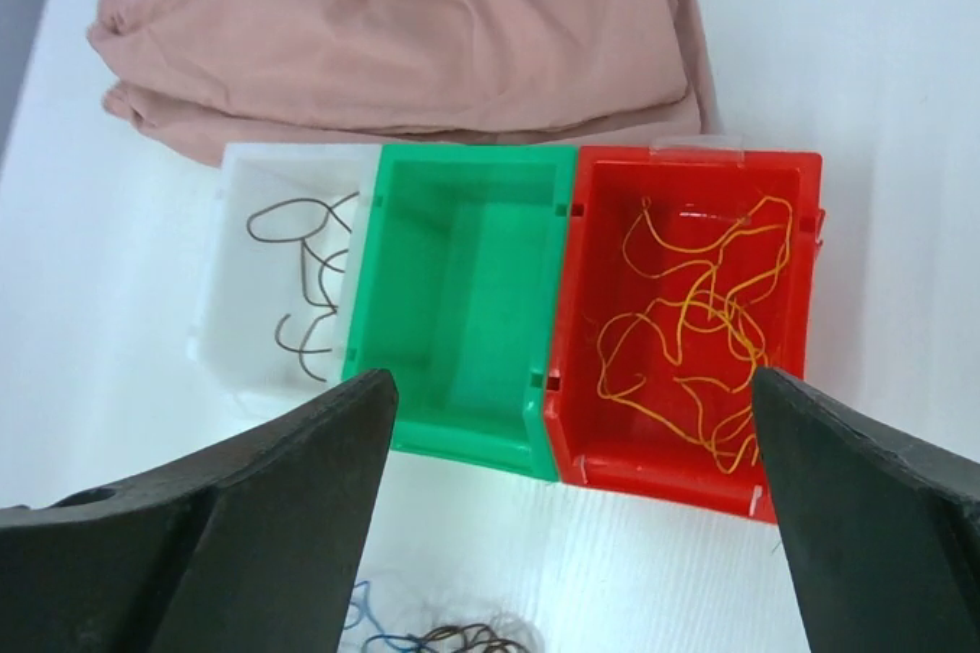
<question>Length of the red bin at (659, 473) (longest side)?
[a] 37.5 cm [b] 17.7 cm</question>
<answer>b</answer>
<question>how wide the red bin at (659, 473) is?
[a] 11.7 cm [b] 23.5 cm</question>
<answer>a</answer>
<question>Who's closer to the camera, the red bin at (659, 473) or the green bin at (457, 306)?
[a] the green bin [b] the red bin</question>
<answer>b</answer>
